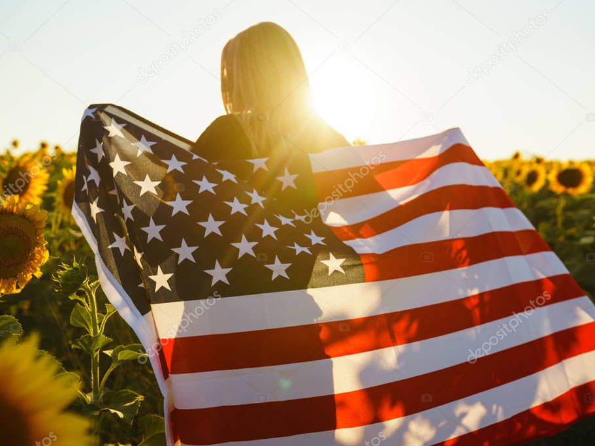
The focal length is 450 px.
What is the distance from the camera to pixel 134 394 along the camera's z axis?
2134mm

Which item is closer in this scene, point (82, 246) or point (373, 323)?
point (373, 323)

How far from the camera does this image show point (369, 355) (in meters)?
2.51

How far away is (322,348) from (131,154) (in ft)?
4.90

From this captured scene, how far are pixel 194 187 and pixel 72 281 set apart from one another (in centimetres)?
80

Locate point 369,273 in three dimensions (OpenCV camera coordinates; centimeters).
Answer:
(43, 31, 270)

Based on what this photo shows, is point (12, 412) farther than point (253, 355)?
No

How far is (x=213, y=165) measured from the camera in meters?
2.70

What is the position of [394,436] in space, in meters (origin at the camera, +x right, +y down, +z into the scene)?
(0.52, 1.15, 2.43)

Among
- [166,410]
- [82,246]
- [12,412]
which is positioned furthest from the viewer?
[82,246]

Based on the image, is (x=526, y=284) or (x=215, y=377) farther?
(x=526, y=284)

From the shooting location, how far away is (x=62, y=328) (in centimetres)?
368

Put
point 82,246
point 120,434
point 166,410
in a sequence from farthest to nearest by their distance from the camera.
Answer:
1. point 82,246
2. point 120,434
3. point 166,410

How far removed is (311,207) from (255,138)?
616mm

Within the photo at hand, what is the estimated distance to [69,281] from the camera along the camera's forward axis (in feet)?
6.72

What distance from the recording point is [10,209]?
1.81 meters

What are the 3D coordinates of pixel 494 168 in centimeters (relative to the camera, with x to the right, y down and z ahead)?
(434, -119, 982)

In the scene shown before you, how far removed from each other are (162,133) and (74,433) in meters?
2.49

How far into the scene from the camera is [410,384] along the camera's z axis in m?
2.51

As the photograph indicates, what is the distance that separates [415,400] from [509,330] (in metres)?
0.81

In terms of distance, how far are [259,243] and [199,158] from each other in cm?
65

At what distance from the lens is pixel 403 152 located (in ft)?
11.4

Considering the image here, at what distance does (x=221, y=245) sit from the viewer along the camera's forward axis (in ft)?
7.85
